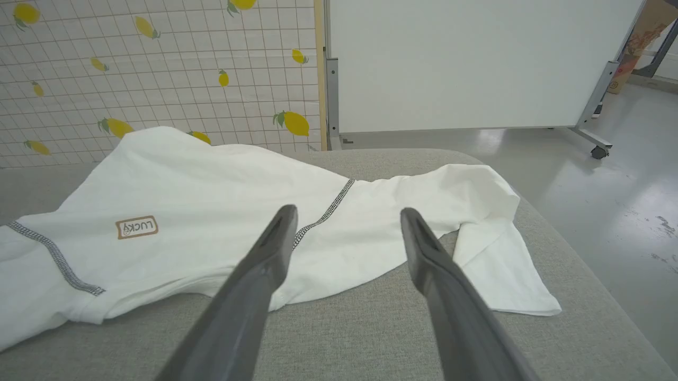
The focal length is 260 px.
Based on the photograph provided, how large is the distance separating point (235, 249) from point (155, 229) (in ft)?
0.32

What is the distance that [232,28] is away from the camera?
0.71 m

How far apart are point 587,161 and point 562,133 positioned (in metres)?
0.27

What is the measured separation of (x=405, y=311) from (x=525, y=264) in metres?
0.16

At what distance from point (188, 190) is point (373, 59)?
2.756 feet

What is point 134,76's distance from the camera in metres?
0.76

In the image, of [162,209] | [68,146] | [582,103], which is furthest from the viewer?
[582,103]

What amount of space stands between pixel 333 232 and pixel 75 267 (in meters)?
0.25

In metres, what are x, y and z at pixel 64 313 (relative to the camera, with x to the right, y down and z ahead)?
(-0.224, 0.102, 0.199)

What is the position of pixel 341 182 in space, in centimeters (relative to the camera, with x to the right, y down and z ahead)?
(0.4, -0.9, 34.3)

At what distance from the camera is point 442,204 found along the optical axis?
0.32 metres

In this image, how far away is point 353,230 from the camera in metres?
0.28

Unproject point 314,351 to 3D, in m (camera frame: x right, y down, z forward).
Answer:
(-0.017, 0.118, 0.188)

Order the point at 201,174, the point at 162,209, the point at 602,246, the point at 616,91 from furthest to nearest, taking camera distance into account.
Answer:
the point at 616,91 → the point at 602,246 → the point at 201,174 → the point at 162,209

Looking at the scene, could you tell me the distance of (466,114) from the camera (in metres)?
1.09

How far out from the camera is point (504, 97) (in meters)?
1.06

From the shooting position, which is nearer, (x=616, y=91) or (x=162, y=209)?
(x=162, y=209)

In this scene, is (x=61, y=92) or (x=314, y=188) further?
(x=61, y=92)

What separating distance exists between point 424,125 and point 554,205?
55.2 centimetres

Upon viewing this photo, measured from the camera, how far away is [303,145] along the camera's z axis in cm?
94.0

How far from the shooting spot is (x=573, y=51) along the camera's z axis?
3.128 feet

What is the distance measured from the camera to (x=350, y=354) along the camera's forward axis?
0.610 feet

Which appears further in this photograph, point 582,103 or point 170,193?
point 582,103
